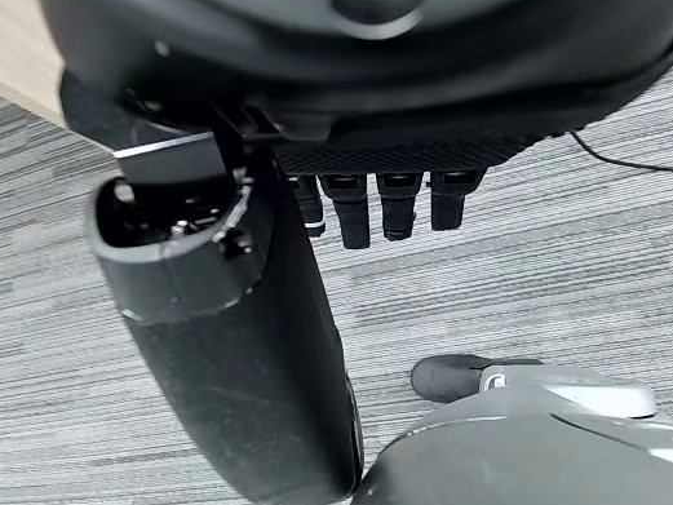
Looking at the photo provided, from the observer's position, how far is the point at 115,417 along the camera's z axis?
2.416 feet

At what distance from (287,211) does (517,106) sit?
0.04 meters

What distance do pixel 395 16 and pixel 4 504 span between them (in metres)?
1.13

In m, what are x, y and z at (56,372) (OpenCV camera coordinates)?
(-0.561, 0.242, 0.794)

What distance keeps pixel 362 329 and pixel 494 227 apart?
0.853 feet

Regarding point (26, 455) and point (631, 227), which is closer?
point (631, 227)

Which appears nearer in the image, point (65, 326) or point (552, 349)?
point (552, 349)

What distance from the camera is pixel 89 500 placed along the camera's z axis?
2.371 ft

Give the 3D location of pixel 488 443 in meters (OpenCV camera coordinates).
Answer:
(0.042, 0.052, 0.103)

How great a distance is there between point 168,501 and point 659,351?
0.82 metres

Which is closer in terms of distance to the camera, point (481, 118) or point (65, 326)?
point (481, 118)

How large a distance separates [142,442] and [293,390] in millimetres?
795

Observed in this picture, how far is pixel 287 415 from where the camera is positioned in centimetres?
7.4

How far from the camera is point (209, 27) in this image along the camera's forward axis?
0.05 meters

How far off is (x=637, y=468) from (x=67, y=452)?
94.9 centimetres

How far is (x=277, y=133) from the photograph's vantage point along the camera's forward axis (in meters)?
0.07

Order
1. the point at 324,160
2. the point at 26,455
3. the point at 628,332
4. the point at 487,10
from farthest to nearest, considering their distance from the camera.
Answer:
the point at 26,455 → the point at 628,332 → the point at 324,160 → the point at 487,10

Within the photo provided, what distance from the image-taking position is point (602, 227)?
56.0 cm

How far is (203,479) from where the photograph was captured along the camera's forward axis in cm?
67.1

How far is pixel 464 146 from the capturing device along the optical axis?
7.4 centimetres

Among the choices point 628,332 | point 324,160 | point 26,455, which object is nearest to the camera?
point 324,160

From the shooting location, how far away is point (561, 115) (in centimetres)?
6.3

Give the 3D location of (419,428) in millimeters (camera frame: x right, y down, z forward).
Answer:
(26, 55, 119)
